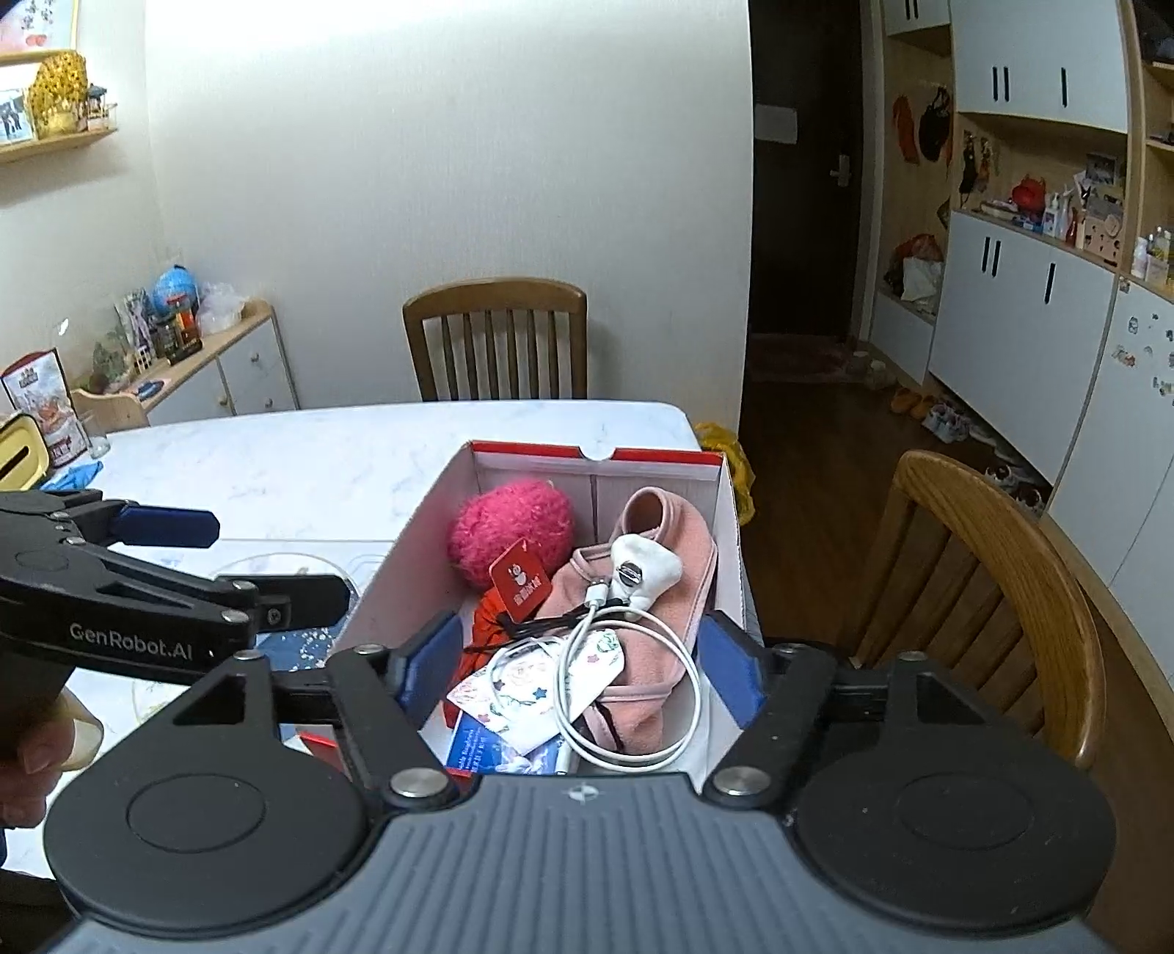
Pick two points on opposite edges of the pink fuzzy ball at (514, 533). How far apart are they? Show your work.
Actual size ~ 9.5 cm
Edges: (448, 549), (573, 519)
Size in the image = sqrt((573 - 448)**2 + (549 - 519)**2) = 129 px
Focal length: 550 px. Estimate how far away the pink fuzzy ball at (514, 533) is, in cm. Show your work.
Depth = focal length * actual size / size in the image = 550 * 9.5 / 129 = 40.5 cm
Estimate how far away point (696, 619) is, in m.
0.365
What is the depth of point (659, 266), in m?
1.257
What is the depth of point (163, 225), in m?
1.087
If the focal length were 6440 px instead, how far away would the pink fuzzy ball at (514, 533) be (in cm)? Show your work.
Depth = focal length * actual size / size in the image = 6440 * 9.5 / 129 = 474.3 cm
